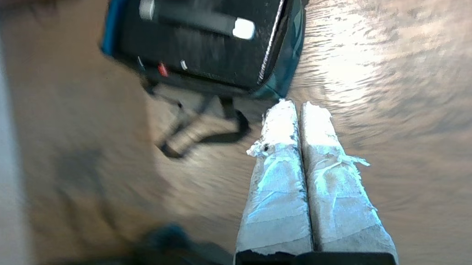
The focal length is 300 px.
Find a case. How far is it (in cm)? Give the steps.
Location: (216, 55)
Endpoints: (105, 23), (304, 32)
Size in the image = sqrt((304 - 105)**2 + (32 - 23)**2) = 199 px
True size ~ 32.9 cm
Depth = focal length * true size / size in the image = 300 * 32.9 / 199 = 49.6 cm
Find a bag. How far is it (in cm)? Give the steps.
Location: (293, 40)
Endpoints: (102, 35), (304, 35)
Size in the image = 304 - 102 = 202 px
True size ~ 33.3 cm
Depth = focal length * true size / size in the image = 300 * 33.3 / 202 = 49.5 cm
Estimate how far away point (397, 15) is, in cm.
54.8
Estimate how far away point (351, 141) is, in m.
0.56
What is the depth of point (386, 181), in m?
0.55
